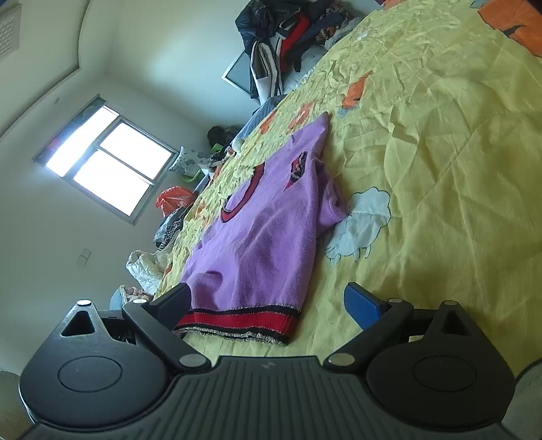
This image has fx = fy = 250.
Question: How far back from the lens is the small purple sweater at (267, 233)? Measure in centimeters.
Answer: 26.7

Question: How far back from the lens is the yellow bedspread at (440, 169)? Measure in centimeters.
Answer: 13.3

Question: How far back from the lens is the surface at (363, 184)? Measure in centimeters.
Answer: 20.5

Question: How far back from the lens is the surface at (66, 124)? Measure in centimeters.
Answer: 213.1

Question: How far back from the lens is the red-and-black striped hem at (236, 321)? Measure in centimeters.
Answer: 26.0

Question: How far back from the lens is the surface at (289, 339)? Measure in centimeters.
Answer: 18.2

